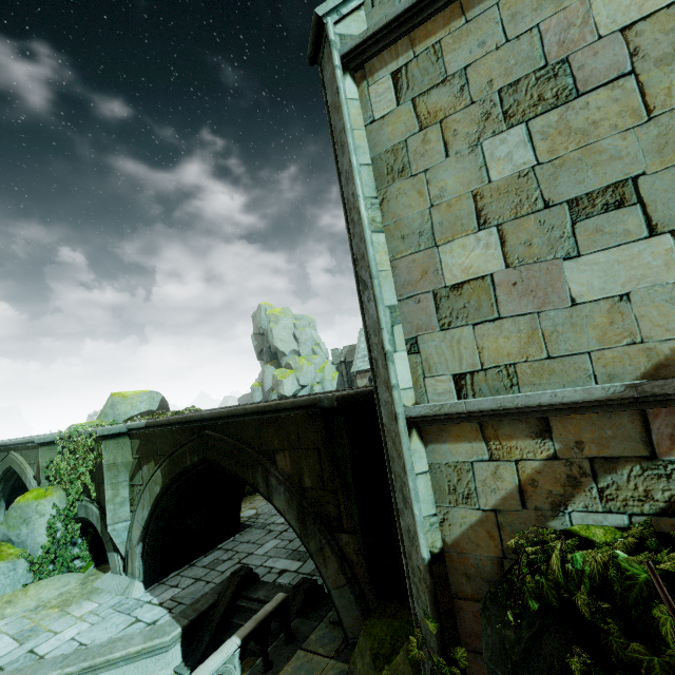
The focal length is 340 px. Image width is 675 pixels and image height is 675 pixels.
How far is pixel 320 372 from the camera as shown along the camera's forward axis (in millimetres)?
47531

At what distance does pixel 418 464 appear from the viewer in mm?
3639

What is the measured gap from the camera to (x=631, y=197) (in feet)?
9.40

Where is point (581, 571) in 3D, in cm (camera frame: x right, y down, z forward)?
(170, 163, 235)

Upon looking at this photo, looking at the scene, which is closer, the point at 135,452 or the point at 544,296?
the point at 544,296

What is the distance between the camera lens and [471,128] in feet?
11.7

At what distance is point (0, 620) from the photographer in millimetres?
9844

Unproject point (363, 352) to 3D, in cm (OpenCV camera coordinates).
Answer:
(340, 201, 4444)

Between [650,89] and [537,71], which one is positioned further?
[537,71]

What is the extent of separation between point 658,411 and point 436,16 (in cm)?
460

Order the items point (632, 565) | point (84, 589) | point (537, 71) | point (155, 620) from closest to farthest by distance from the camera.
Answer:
point (632, 565)
point (537, 71)
point (155, 620)
point (84, 589)

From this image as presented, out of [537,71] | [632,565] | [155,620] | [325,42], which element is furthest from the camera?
[155,620]

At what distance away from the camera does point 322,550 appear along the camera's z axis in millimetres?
7016

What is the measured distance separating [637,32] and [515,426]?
359 centimetres

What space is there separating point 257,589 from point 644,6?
41.4 ft

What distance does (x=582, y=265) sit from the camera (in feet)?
9.91

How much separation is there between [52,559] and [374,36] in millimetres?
17234

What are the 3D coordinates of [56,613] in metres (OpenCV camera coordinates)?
(-8.14, 7.99, 9.77)

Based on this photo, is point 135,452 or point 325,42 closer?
point 325,42

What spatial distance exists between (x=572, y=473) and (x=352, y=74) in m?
5.12

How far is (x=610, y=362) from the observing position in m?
2.90

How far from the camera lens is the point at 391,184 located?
4.00 m

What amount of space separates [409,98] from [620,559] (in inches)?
183
